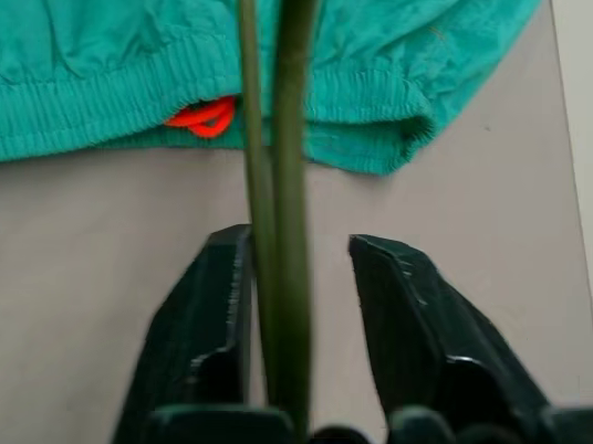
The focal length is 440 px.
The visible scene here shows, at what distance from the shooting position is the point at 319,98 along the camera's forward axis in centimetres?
19.8

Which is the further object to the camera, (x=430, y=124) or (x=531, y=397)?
(x=430, y=124)

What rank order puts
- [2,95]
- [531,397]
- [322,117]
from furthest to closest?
[322,117]
[2,95]
[531,397]

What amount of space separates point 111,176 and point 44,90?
38 millimetres

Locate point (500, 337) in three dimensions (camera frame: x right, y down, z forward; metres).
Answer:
(0.031, 0.017, 0.067)

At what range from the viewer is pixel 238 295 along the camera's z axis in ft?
0.22

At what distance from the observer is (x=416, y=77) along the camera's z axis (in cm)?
21.8

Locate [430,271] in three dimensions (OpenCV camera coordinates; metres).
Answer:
(0.023, 0.008, 0.076)

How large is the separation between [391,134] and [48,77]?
149mm

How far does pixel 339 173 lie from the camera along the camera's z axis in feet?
0.72

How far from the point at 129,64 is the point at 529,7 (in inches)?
9.55

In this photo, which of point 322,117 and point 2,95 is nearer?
point 2,95

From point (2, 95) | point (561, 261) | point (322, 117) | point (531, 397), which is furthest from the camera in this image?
point (561, 261)

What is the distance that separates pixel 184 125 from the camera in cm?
16.0

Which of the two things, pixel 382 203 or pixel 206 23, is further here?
pixel 382 203

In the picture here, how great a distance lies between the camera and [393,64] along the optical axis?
21.1 centimetres

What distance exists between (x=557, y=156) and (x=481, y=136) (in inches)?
3.17

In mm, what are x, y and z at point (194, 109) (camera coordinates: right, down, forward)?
(-38, -42, 160)

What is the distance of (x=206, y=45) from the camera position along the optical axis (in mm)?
162

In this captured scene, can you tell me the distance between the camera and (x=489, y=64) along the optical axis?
0.822 ft

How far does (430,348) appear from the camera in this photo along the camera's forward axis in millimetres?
63

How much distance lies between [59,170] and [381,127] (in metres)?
0.14

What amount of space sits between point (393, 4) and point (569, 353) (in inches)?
10.32
